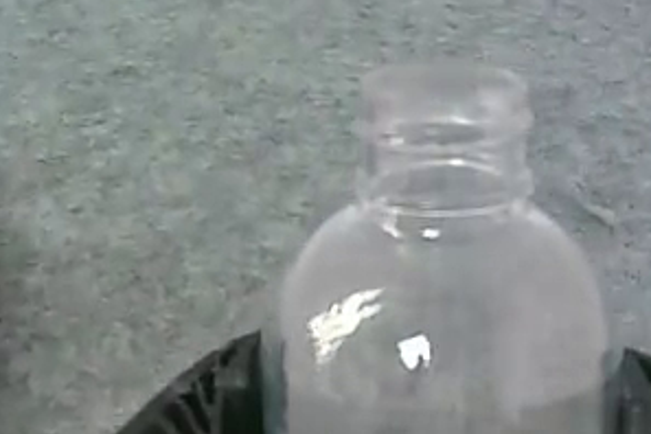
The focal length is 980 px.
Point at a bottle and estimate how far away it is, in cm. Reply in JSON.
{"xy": [441, 362], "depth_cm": 12.5}
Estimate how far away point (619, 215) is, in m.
0.313
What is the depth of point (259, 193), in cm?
31.6
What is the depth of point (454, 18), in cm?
38.9
